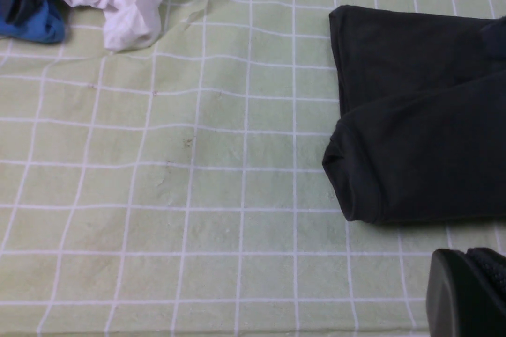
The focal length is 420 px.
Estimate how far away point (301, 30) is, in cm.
45.9
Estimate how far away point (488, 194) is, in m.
0.378
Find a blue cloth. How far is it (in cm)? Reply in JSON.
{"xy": [42, 28], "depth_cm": 39.9}
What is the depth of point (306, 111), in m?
0.423
